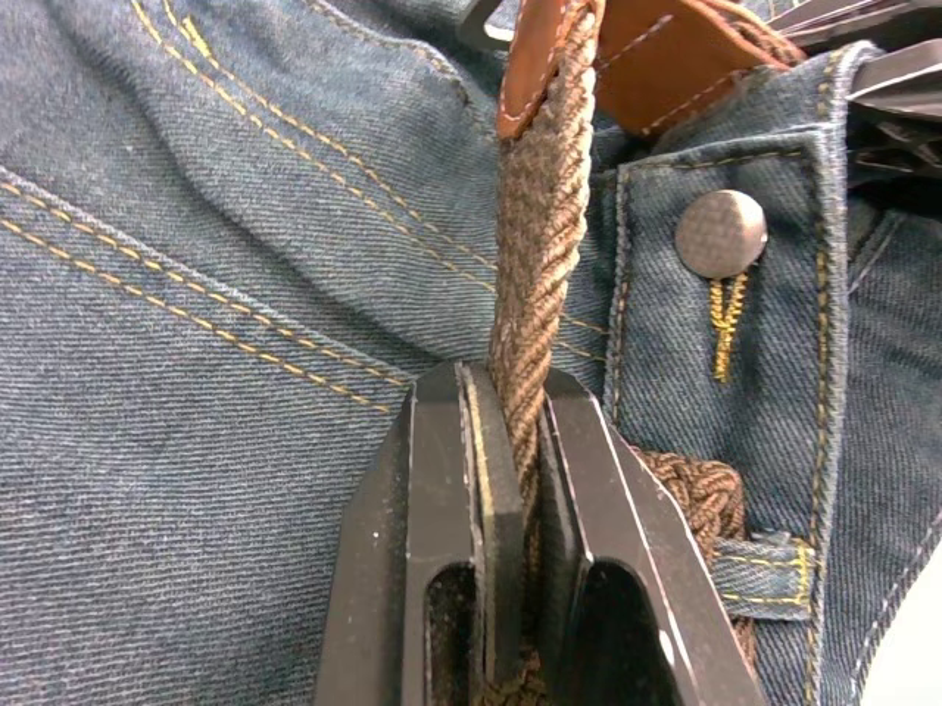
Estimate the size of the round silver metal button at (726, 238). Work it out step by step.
Real span ≈ 1.5 cm
Endpoints: (692, 205), (751, 263)
Span in the image = sqrt((751 - 692)^2 + (263 - 205)^2) = 83 px
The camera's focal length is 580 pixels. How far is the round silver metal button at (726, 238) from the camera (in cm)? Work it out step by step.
Distance = focal length * real span / span in the image = 580 * 1.5 / 83 = 10.5 cm
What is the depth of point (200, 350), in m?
0.097
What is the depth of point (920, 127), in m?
0.100
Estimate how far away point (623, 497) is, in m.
0.062
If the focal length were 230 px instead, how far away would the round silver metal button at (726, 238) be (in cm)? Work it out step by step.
Distance = focal length * real span / span in the image = 230 * 1.5 / 83 = 4.2 cm
